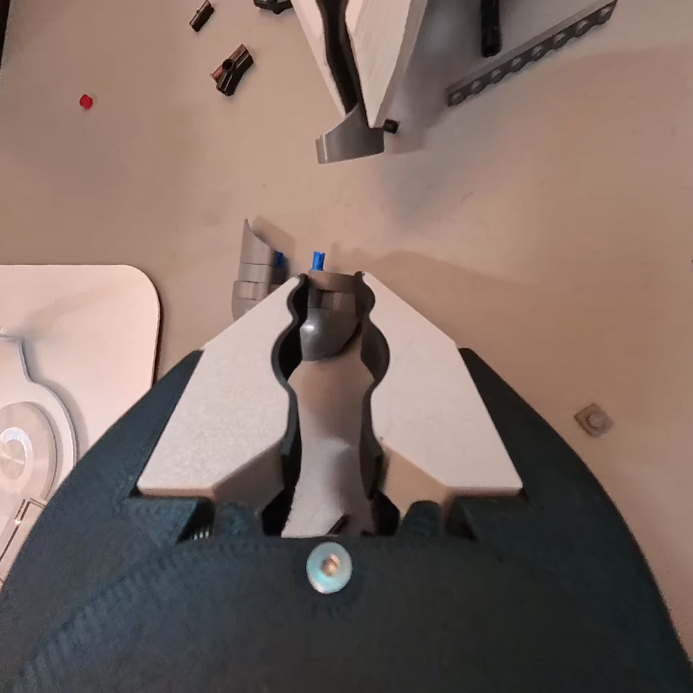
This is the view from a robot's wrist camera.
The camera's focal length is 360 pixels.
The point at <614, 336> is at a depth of 133 mm.
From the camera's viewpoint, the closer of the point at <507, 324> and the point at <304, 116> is the point at <507, 324>.
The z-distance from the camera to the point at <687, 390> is 127 mm.
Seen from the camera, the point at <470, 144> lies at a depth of 147 mm.
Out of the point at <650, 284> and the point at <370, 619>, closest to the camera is the point at <370, 619>.
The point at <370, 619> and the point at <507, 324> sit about 120 mm from each other.
